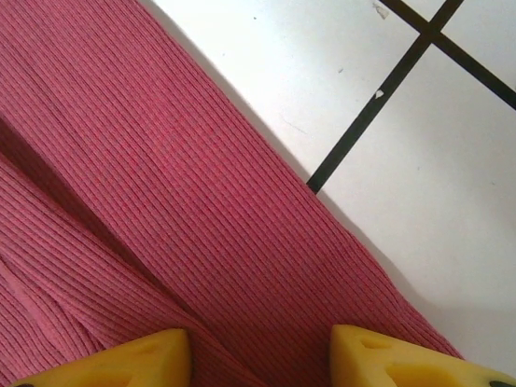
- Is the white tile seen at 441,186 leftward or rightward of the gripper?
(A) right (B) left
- (A)
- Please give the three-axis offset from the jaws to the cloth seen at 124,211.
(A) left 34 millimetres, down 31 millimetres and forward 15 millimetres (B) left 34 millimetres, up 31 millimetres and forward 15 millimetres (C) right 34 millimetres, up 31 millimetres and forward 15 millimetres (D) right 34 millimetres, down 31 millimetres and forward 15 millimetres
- (B)
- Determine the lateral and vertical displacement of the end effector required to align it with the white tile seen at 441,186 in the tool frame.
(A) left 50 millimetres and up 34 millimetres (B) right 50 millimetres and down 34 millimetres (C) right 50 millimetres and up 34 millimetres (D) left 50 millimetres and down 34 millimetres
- (C)
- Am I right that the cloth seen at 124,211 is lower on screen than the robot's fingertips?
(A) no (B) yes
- (A)
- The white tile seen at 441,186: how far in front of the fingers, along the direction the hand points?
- 24 millimetres
